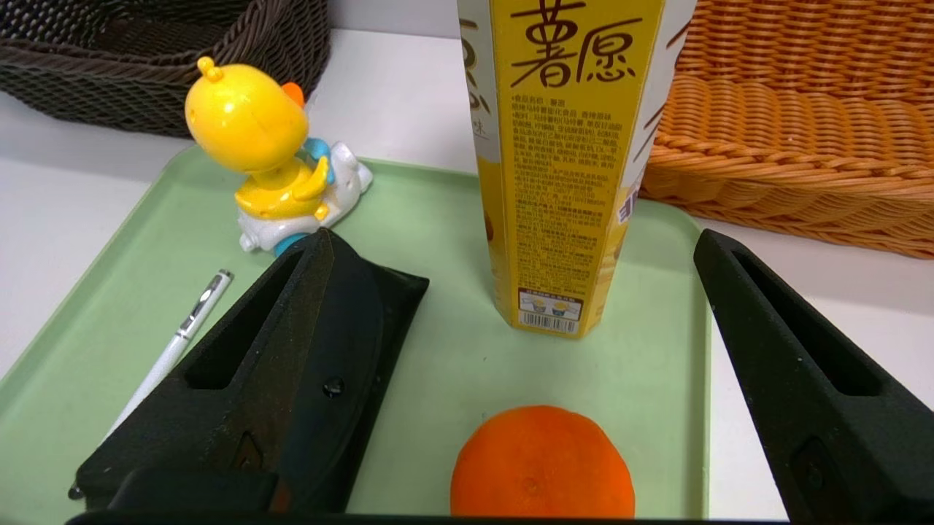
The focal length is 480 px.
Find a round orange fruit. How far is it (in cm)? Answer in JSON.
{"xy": [541, 467], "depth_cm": 16.8}
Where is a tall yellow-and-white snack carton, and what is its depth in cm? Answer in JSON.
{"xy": [562, 168], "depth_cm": 15.2}
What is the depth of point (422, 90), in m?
0.391
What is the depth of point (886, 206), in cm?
23.4
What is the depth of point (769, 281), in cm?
9.5
